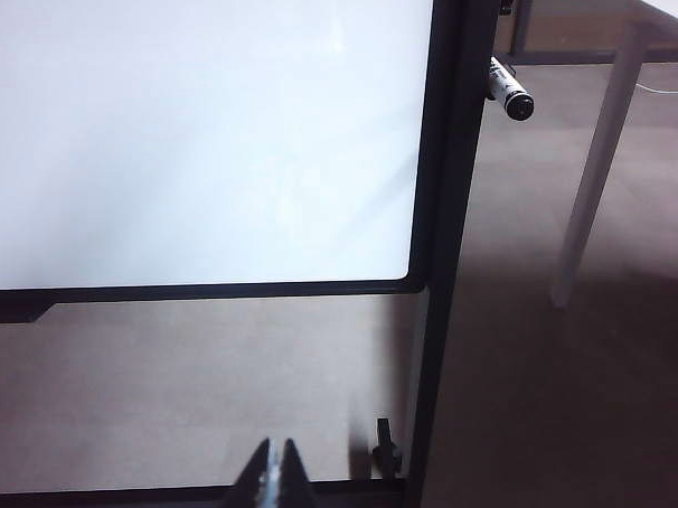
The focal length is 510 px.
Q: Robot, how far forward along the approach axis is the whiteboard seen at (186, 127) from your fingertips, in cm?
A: Around 28.7 centimetres.
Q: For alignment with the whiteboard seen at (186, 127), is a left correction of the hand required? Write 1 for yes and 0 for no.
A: 1
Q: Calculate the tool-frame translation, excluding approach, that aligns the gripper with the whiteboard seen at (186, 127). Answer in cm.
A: 9.6 centimetres left, 3.4 centimetres down.
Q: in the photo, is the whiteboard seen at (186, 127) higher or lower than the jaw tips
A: Higher.
